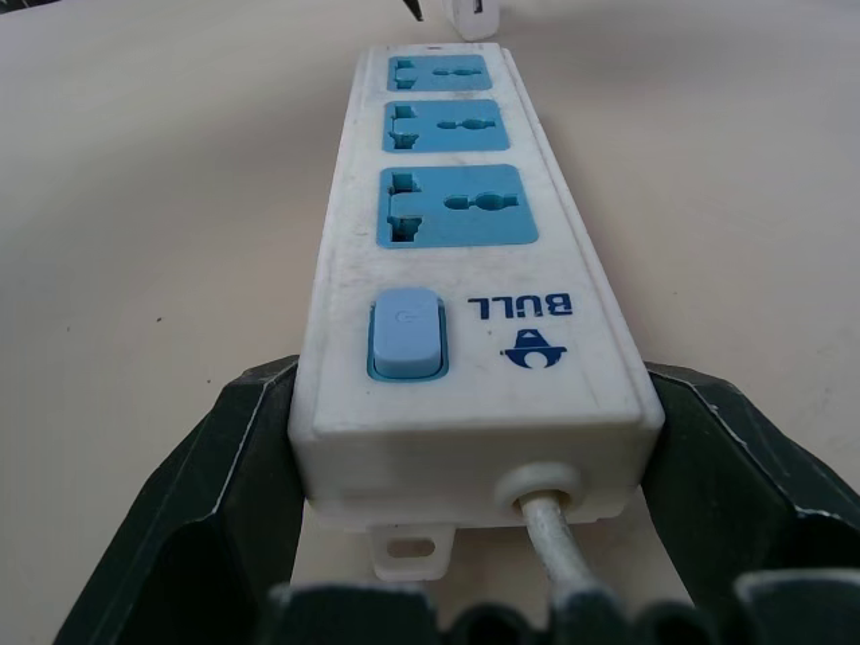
Which is the shorter object by length in real life, the blue switch at (407, 341) or the power strip at (473, 379)? Format: JSON
Answer:
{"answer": "blue switch"}
Hey, how would you shift the blue switch at (407, 341) so it ends up where the power strip at (473, 379) is? Use the camera's left/right, up/down and forward/back. [mm] Roughly is fine. Use signs: + is right and down and forward. Format: JSON
Answer:
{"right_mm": 10, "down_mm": 6, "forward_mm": -2}
